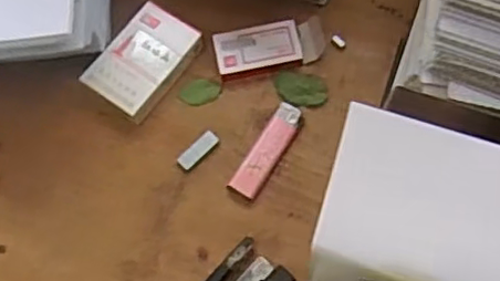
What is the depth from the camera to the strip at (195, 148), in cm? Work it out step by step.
Edge pixels: (179, 168), (216, 134)
Physical size across the line of sight ≈ 3.8 cm
Size in the image = √((216 − 179)² + (168 − 134)²) = 50 px
Focal length ≈ 670 px
Distance = focal length × physical size ÷ size in the image = 670 × 3.8 ÷ 50 = 50.9 cm
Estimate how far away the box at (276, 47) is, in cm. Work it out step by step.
Edge pixels: (214, 56), (326, 37)
Physical size across the line of sight ≈ 9.2 cm
Size in the image = √((326 − 214)² + (56 − 37)²) = 114 px
Distance = focal length × physical size ÷ size in the image = 670 × 9.2 ÷ 114 = 54.1 cm
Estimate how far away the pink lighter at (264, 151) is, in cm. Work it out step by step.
Edge pixels: (296, 107), (238, 195)
Physical size across the line of sight ≈ 8.1 cm
Size in the image = √((296 − 238)² + (195 − 107)²) = 105 px
Distance = focal length × physical size ÷ size in the image = 670 × 8.1 ÷ 105 = 51.7 cm
